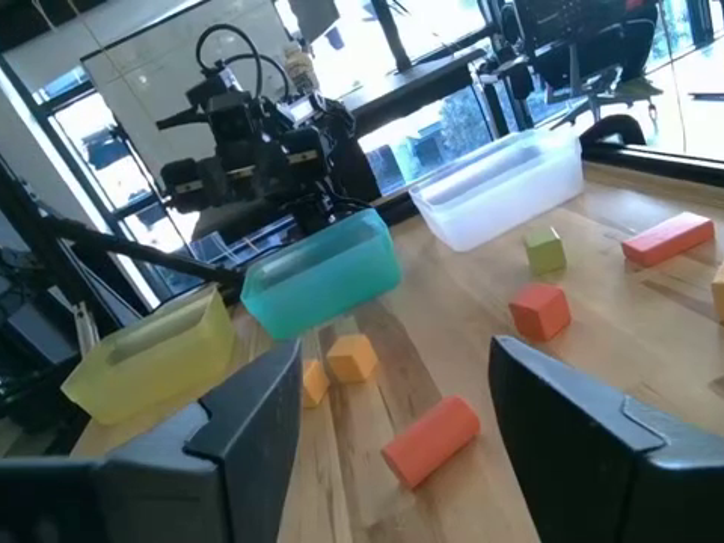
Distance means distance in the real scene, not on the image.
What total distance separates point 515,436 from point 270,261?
0.578 m

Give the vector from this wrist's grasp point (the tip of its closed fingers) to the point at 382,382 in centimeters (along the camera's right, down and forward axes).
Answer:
(0.9, 7.7, 31.3)

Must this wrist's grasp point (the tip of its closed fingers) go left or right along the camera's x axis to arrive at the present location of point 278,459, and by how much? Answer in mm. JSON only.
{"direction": "left", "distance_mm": 23}

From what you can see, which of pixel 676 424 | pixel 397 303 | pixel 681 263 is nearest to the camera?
pixel 676 424

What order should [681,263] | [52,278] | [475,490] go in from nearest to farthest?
[475,490] < [681,263] < [52,278]

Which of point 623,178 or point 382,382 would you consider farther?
point 623,178

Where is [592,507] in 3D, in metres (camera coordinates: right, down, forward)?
(0.032, 0.033, 0.069)

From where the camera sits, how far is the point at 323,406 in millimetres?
428

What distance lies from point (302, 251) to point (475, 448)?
39.6 cm

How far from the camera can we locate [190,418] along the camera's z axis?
68mm

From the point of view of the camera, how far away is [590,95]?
3.196 m

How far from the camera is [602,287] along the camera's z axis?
0.406 meters

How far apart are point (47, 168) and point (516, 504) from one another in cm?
349.1

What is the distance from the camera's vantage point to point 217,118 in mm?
563

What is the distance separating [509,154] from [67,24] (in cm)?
334.8

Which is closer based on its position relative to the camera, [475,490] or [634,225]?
[475,490]

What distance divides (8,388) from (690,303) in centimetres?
94.4

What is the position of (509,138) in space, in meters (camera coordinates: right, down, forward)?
(0.202, -0.183, 0.676)

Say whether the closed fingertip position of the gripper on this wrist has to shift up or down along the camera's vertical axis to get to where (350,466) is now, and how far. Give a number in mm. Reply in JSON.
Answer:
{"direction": "down", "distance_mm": 121}

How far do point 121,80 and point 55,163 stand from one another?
0.667m

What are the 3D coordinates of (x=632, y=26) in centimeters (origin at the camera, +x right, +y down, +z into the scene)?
(148.1, -134.2, 268.5)

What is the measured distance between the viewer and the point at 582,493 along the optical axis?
0.233 feet

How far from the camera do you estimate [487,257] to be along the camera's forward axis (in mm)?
539

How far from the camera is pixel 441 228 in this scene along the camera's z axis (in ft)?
1.844

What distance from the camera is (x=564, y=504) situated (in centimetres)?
7.6

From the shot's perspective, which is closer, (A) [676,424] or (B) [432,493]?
(A) [676,424]

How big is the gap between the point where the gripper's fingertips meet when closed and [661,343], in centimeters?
29.1
